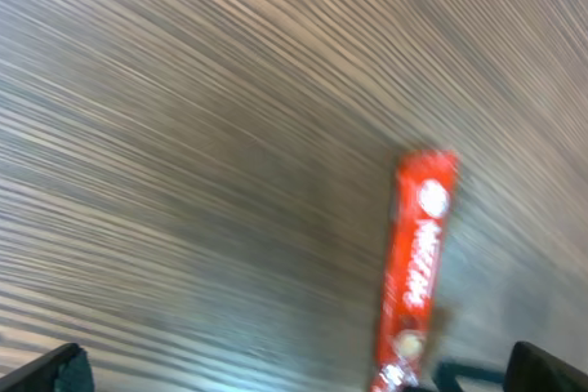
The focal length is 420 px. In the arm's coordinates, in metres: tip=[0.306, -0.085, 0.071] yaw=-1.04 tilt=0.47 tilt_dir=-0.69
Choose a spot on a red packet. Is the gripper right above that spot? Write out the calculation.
Red packet: pixel (428, 166)
Where the gripper would land: (205, 244)
Offset right in the picture ~ 0.105 m
Offset up in the picture ~ 0.025 m
Picture right, in the arm's axes = (cos(yaw), sin(yaw)) = (cos(-1.04), sin(-1.04)) = (0.506, -0.862)
Picture up, in the arm's axes = (-sin(yaw), cos(yaw)) = (0.862, 0.506)
Move = offset right * picture right + offset up * picture up = 0.105 * (0.506, -0.862) + 0.025 * (0.862, 0.506) = (0.075, -0.078) m
Target = tip + move = (0.306, -0.085) + (0.075, -0.078) = (0.381, -0.163) m
Length of the move = sqrt(0.075**2 + (-0.078)**2) = 0.108 m
Lined up (within 0.02 m)? 0.108 >= 0.02, so no
